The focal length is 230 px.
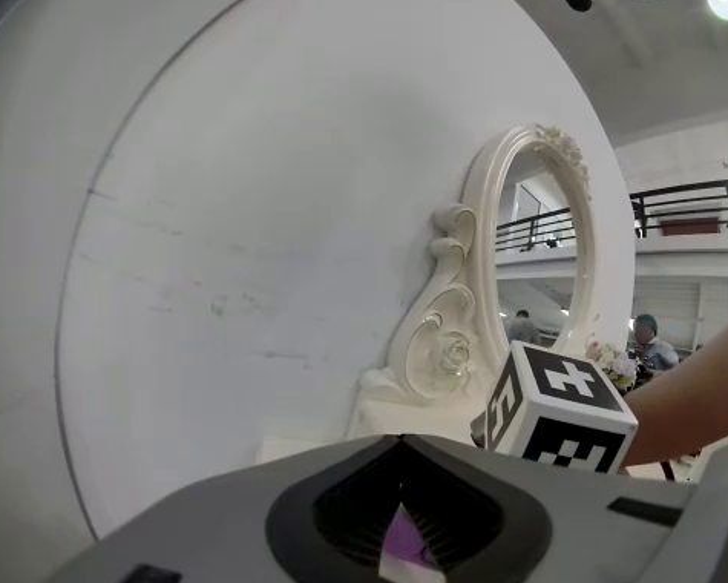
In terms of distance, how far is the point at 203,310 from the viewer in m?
0.282

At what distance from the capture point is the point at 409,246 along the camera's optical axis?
14.64 inches

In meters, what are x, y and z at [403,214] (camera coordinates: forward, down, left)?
(0.370, -0.128, -0.063)

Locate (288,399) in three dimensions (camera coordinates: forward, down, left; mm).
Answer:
(309, 152, 112)

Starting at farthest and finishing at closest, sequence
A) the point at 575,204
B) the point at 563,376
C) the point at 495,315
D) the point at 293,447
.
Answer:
1. the point at 575,204
2. the point at 495,315
3. the point at 293,447
4. the point at 563,376

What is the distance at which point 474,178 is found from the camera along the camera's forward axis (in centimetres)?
38.3

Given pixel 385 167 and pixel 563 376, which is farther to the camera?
pixel 385 167

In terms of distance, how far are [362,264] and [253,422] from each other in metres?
0.281

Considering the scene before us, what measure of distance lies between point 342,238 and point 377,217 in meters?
0.067

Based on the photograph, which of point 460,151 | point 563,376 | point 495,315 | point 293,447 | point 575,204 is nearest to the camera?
point 563,376

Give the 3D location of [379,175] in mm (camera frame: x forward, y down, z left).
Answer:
(358, -187, -21)

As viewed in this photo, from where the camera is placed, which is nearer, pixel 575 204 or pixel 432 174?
pixel 432 174

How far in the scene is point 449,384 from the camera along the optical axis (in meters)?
0.338

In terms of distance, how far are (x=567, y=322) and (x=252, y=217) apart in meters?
0.798

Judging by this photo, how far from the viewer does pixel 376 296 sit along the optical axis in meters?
0.353

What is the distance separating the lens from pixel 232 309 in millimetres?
294

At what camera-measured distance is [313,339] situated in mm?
324

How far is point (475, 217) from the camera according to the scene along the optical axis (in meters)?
0.353

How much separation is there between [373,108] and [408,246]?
25.4 centimetres

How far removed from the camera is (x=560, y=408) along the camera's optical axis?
72 millimetres

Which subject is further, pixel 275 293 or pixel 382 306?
pixel 382 306

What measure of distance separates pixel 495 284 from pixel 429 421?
0.840 ft

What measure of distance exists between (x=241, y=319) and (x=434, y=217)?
0.341 metres
